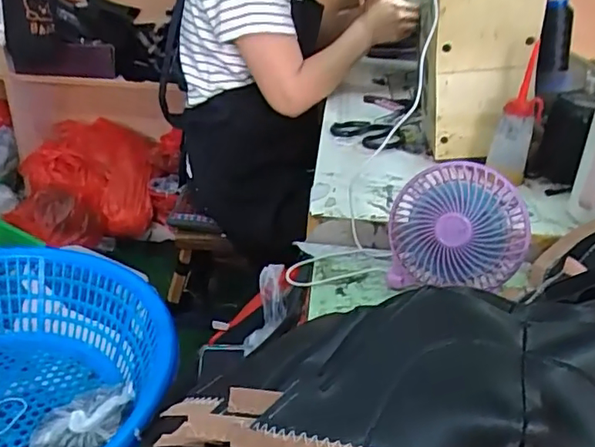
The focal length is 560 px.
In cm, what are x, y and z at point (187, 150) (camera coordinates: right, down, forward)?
(-23.4, -15.5, 120.1)

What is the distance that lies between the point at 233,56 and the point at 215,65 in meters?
0.050

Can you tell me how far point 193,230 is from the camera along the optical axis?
1199 mm

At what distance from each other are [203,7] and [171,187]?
101.7 centimetres

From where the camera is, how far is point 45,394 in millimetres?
793

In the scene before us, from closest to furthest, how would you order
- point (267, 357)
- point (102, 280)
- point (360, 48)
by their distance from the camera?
point (267, 357) < point (102, 280) < point (360, 48)

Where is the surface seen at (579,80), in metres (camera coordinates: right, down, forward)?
(0.411, -0.208, 0.818)

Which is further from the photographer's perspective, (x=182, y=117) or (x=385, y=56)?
(x=385, y=56)

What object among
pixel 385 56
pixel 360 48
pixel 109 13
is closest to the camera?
pixel 360 48

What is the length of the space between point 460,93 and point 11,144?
1.474m

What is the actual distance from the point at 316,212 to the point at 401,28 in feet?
2.090

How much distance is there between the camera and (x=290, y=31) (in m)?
1.004

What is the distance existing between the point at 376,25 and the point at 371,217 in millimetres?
619

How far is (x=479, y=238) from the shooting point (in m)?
0.540

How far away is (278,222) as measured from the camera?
1175 millimetres

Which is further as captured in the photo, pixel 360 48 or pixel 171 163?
pixel 171 163

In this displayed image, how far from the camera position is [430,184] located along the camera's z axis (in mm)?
576

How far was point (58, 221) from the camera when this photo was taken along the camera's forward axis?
1.793m

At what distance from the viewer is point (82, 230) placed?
5.958 feet

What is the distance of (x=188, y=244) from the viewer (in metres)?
1.216

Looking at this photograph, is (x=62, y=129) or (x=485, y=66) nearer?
(x=485, y=66)

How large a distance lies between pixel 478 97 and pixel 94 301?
647 millimetres

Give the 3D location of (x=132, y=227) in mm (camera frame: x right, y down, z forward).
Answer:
(-563, 14, 1916)
